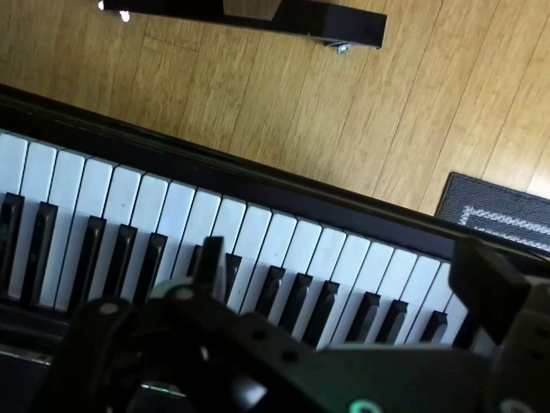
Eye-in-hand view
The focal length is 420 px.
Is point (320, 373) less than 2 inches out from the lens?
No.
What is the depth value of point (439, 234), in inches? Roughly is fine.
That's 16 inches.
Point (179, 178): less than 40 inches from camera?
Yes.
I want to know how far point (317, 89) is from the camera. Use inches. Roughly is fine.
About 41 inches.
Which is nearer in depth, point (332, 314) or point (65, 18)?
Point (332, 314) is closest.
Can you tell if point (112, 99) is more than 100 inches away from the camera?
No.
